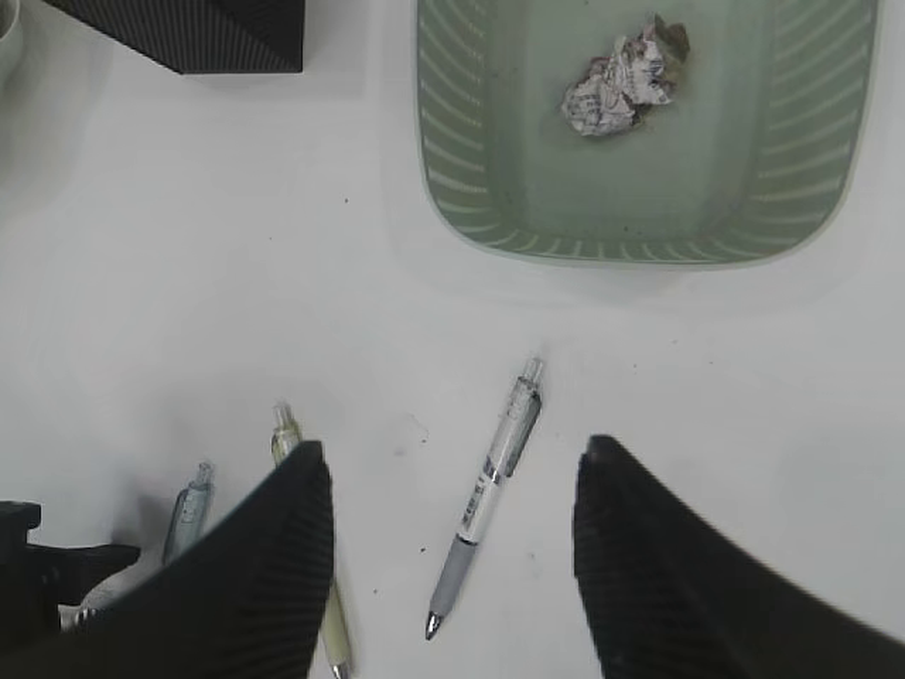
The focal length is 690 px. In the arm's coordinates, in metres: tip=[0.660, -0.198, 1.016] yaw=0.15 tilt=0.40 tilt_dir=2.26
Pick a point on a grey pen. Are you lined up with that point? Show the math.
Grey pen: pixel (488, 488)
Where the gripper would land: (537, 324)
Gap right in the image ≈ -0.022 m
Gap up in the image ≈ -0.080 m
Image right, in the arm's axes = (cos(yaw), sin(yaw)) = (cos(0.15), sin(0.15)) = (0.989, 0.149)
Image up, in the arm's axes = (-sin(yaw), cos(yaw)) = (-0.149, 0.989)
Move = gap right × image right + gap up × image up = -0.022 × (0.989, 0.149) + (-0.080) × (-0.149, 0.989) = (-0.010, -0.082) m
Goal = tip + move = (0.660, -0.198) + (-0.010, -0.082) = (0.650, -0.280) m
Length of the move = √((-0.010)² + (-0.082)²) = 0.083 m
Lined up (within 0.02 m)? 0.083 ≥ 0.02, so no
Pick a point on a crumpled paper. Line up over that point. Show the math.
Crumpled paper: pixel (622, 88)
Where the gripper would land: (537, 324)
Gap right in the image ≈ 0.038 m
Gap up in the image ≈ 0.108 m
Image right, in the arm's axes = (cos(yaw), sin(yaw)) = (cos(0.15), sin(0.15)) = (0.989, 0.149)
Image up, in the arm's axes = (-sin(yaw), cos(yaw)) = (-0.149, 0.989)
Move = gap right × image right + gap up × image up = 0.038 × (0.989, 0.149) + 0.108 × (-0.149, 0.989) = (0.021, 0.112) m
Goal = tip + move = (0.660, -0.198) + (0.021, 0.112) = (0.681, -0.086) m
Length of the move = √(0.021² + 0.112²) = 0.114 m
Lined up already (within 0.02 m)? 0.114 ≥ 0.02, so no
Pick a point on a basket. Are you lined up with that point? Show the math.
Basket: pixel (637, 241)
Where the gripper would land: (537, 324)
Gap right in the image ≈ 0.046 m
Gap up in the image ≈ 0.041 m
Image right, in the arm's axes = (cos(yaw), sin(yaw)) = (cos(0.15), sin(0.15)) = (0.989, 0.149)
Image up, in the arm's axes = (-sin(yaw), cos(yaw)) = (-0.149, 0.989)
Move = gap right × image right + gap up × image up = 0.046 × (0.989, 0.149) + 0.041 × (-0.149, 0.989) = (0.039, 0.047) m
Goal = tip + move = (0.660, -0.198) + (0.039, 0.047) = (0.699, -0.151) m
Length of the move = √(0.039² + 0.047²) = 0.061 m
Lined up (within 0.02 m)? 0.061 ≥ 0.02, so no
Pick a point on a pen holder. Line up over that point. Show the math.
Pen holder: pixel (200, 28)
Where the gripper would land: (537, 324)
Gap right in the image ≈ -0.139 m
Gap up in the image ≈ 0.129 m
Image right, in the arm's axes = (cos(yaw), sin(yaw)) = (cos(0.15), sin(0.15)) = (0.989, 0.149)
Image up, in the arm's axes = (-sin(yaw), cos(yaw)) = (-0.149, 0.989)
Move = gap right × image right + gap up × image up = -0.139 × (0.989, 0.149) + 0.129 × (-0.149, 0.989) = (-0.157, 0.107) m
Goal = tip + move = (0.660, -0.198) + (-0.157, 0.107) = (0.503, -0.091) m
Length of the move = √((-0.157)² + 0.107²) = 0.190 m
Lined up already (within 0.02 m)? 0.190 ≥ 0.02, so no
